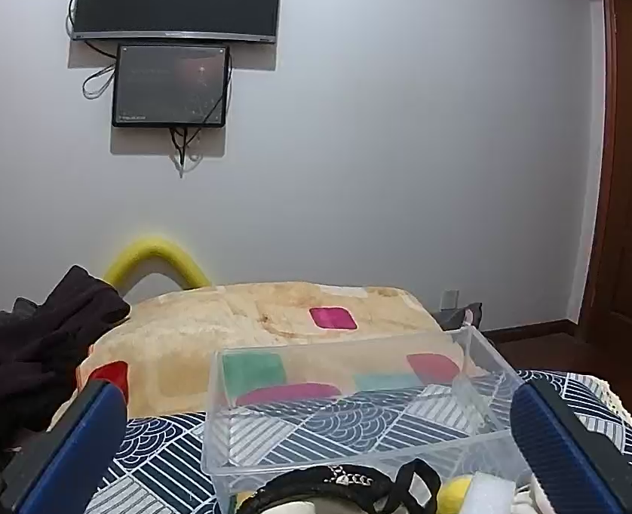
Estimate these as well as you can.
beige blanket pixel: (274,323)
